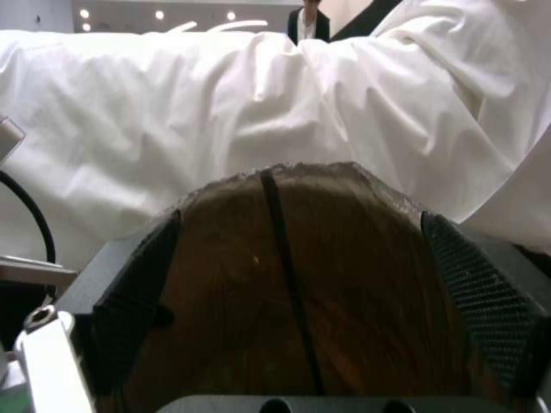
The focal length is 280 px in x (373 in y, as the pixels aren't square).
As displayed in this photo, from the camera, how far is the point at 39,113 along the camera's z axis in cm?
31.7

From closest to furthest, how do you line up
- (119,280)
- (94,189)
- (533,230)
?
1. (119,280)
2. (94,189)
3. (533,230)

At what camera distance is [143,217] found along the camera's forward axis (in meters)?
0.319

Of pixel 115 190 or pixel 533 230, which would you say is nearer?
pixel 115 190

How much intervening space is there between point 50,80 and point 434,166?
18.31 inches

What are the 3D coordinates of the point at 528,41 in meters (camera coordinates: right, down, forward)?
(0.292, -0.144, 0.321)

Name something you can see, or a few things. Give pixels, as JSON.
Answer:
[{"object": "brown bag", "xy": [298, 275]}]

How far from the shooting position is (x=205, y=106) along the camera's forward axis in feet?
1.075

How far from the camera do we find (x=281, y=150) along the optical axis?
0.329 m

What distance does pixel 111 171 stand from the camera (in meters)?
0.318

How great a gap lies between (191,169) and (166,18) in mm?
4848

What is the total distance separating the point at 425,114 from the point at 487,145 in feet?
0.259

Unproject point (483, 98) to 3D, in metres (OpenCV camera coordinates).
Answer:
(0.247, -0.097, 0.330)

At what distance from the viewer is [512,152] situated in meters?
0.330

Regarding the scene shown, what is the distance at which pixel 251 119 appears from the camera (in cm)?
32.5

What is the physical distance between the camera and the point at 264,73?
0.339 meters

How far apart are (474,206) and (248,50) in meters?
0.317

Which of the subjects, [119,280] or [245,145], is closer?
[119,280]
